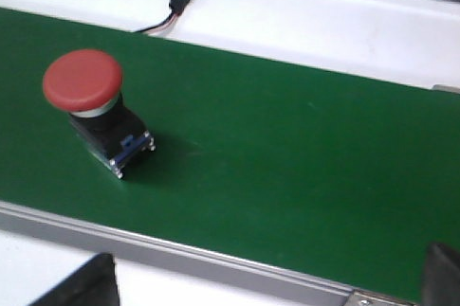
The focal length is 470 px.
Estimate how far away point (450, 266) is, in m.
0.100
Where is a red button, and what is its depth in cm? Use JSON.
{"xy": [82, 80], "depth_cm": 22.4}
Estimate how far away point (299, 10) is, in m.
0.456
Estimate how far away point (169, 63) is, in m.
0.331
